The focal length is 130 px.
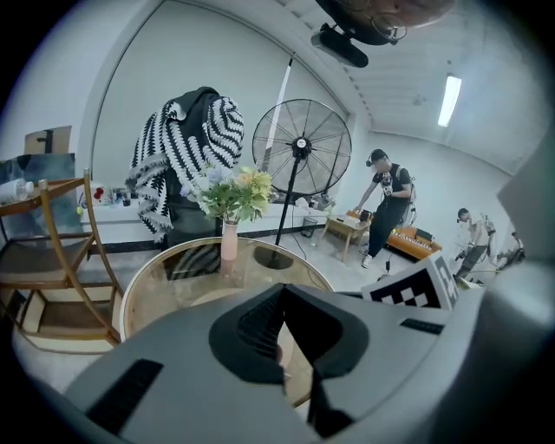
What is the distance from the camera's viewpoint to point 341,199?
2713 millimetres

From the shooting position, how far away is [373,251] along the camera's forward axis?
1.550 m

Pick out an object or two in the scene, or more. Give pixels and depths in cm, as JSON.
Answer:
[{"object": "draped striped garment", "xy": [186, 143], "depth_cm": 50.1}]

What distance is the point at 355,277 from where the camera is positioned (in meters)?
1.245

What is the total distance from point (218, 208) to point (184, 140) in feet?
1.529

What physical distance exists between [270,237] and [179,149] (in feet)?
4.533

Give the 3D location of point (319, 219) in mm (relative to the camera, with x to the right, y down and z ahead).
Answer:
(740, -48, 2369)

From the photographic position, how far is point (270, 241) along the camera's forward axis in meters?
1.591

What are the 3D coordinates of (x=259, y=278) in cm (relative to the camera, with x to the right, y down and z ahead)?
(-6.2, 17.7, 39.2)

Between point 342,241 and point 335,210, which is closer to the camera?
point 342,241

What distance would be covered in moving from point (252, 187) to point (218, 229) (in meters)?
0.606

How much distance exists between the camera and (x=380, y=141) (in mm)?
2456

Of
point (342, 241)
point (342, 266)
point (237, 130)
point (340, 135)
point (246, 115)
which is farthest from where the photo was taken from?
point (342, 241)

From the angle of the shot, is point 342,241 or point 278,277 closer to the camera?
point 278,277

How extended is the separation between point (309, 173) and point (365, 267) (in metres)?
1.381

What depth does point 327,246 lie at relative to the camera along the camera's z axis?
6.028 feet

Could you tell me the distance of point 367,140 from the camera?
2.637 metres

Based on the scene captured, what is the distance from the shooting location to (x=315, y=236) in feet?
6.961
